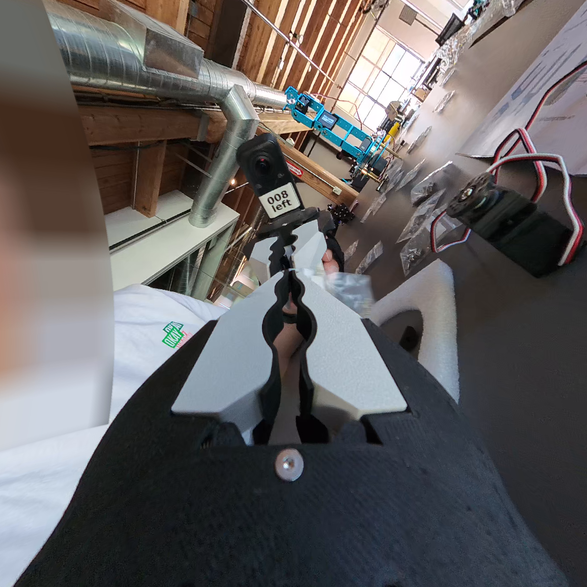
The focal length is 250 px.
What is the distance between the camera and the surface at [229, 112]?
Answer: The depth is 291.2 centimetres.
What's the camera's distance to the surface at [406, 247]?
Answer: That's 24.1 centimetres.
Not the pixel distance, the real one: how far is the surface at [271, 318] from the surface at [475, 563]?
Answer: Roughly 8.0 centimetres.
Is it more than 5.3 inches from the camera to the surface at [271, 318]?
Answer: no
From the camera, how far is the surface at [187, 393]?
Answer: Its depth is about 6.8 centimetres.
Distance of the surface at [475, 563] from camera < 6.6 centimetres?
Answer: yes
